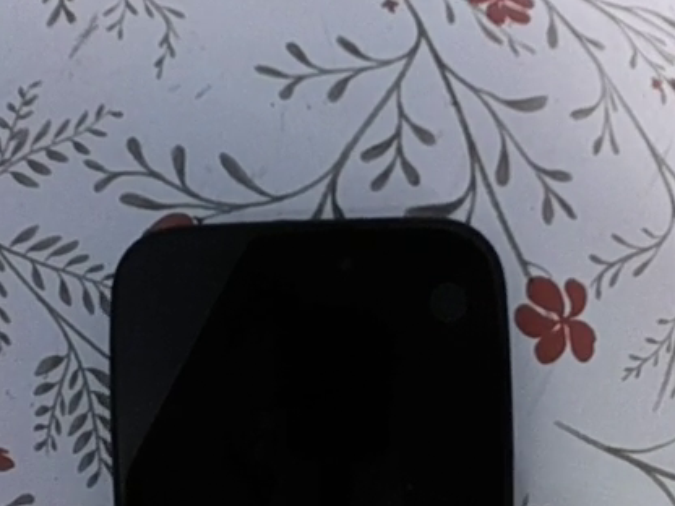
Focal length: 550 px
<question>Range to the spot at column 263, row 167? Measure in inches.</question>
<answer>Around 4.3 in.</answer>
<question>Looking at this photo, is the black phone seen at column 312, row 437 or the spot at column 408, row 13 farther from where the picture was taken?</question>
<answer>The spot at column 408, row 13.</answer>
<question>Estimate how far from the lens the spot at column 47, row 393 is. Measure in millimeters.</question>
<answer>Around 99 mm.</answer>
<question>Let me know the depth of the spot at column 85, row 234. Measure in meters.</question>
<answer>Around 0.106 m.</answer>
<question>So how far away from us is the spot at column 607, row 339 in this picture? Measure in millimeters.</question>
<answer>Around 104 mm.</answer>
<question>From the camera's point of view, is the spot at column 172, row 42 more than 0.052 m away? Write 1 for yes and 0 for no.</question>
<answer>1</answer>
